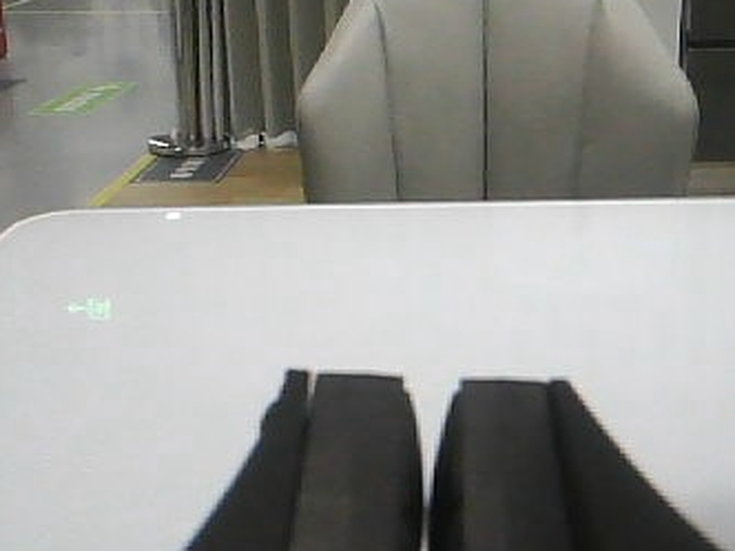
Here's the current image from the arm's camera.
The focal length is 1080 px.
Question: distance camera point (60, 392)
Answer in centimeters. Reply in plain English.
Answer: 60.8 cm.

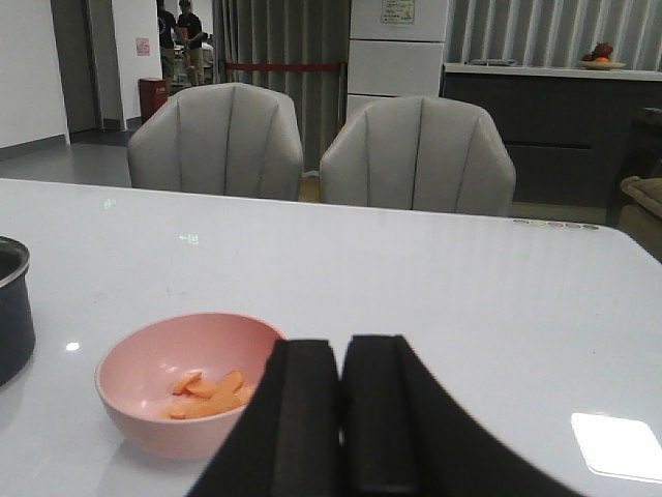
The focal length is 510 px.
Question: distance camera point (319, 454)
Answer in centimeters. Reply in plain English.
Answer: 7.7 cm.

